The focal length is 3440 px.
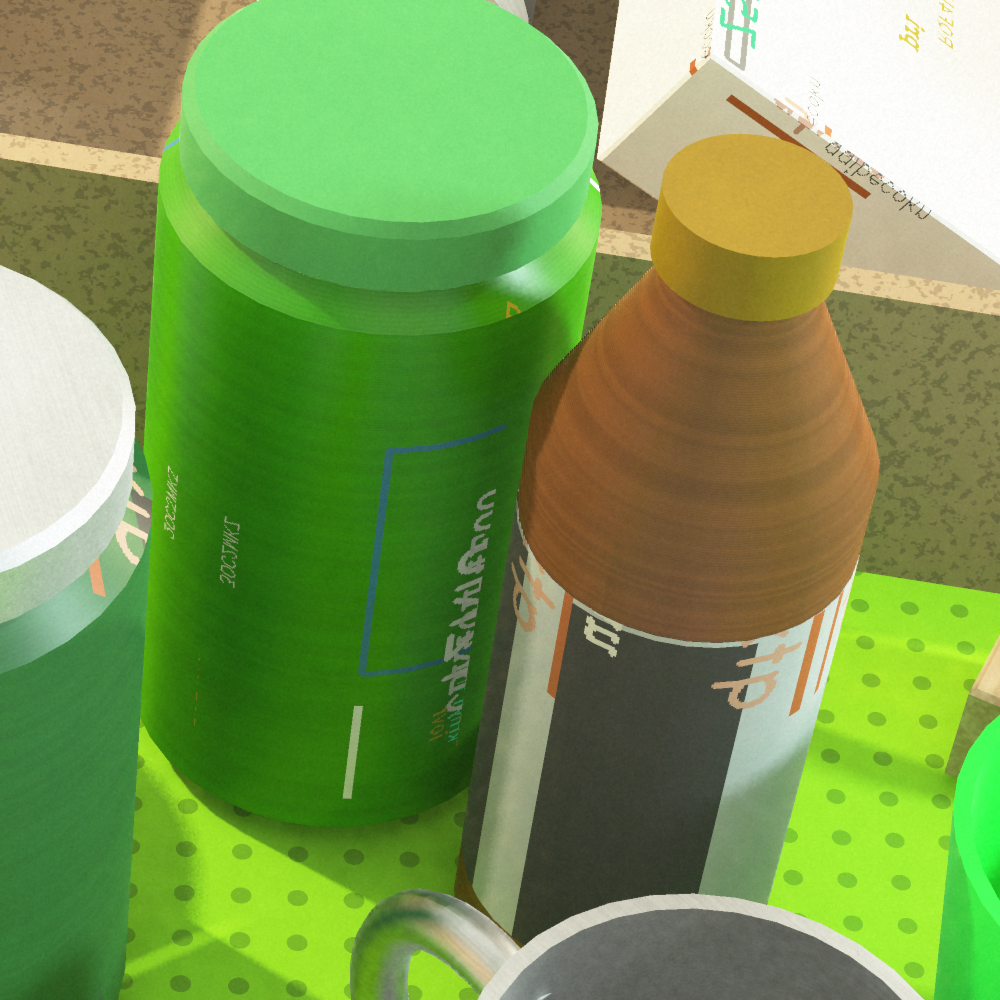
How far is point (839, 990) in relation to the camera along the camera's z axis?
0.546 m

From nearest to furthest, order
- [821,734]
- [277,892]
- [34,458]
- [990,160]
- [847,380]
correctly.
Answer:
[34,458], [847,380], [277,892], [821,734], [990,160]

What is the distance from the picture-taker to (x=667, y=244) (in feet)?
1.744

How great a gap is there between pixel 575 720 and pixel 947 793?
13.0 cm

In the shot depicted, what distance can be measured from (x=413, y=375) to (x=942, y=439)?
0.164m

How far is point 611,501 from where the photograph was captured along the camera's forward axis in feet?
1.804

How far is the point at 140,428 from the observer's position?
720 millimetres

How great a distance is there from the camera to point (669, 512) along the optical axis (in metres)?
0.547

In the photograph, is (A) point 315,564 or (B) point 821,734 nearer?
(A) point 315,564

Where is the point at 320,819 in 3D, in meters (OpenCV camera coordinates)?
(-0.034, 0.060, 0.650)

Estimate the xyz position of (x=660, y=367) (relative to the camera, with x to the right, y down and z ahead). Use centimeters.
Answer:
(2.5, -2.1, 54.2)

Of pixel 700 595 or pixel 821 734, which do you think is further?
pixel 821 734

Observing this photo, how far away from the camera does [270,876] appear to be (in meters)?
0.649

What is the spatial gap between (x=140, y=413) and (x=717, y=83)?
0.139 metres

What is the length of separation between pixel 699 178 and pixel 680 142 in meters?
0.197

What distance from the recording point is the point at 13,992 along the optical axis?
1.882 feet

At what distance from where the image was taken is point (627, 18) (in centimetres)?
76.8
